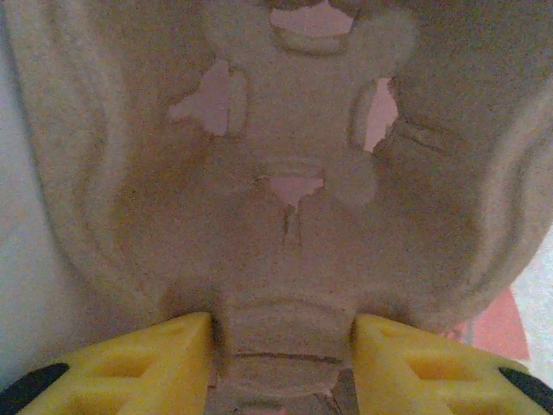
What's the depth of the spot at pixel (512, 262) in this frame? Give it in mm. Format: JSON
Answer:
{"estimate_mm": 81}
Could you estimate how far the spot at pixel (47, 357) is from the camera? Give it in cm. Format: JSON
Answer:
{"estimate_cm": 7.4}
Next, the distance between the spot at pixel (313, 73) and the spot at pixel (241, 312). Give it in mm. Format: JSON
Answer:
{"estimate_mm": 70}
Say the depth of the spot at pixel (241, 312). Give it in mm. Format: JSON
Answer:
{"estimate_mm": 84}
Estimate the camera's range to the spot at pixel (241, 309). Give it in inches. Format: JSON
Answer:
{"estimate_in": 3.3}
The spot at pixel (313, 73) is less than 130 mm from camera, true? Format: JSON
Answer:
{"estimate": true}
